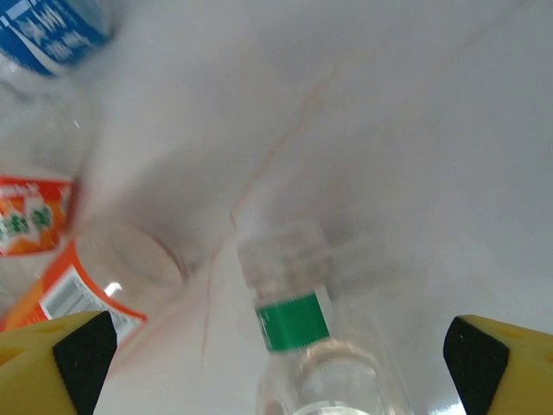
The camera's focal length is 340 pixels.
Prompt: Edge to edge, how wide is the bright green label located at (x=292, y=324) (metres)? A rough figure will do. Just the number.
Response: 0.02

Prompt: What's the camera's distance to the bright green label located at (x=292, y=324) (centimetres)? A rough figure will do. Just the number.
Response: 13

